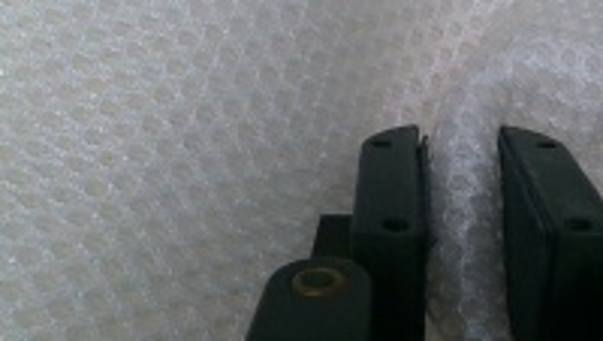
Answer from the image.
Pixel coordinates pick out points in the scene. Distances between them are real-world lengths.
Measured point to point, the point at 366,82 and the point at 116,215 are 49 millimeters apart.
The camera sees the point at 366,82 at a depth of 117 millimeters.
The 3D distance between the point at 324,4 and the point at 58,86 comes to 51 millimeters.
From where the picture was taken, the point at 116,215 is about 118 millimeters away.
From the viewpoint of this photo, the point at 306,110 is 119 millimeters away.
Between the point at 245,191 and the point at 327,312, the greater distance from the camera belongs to the point at 245,191.
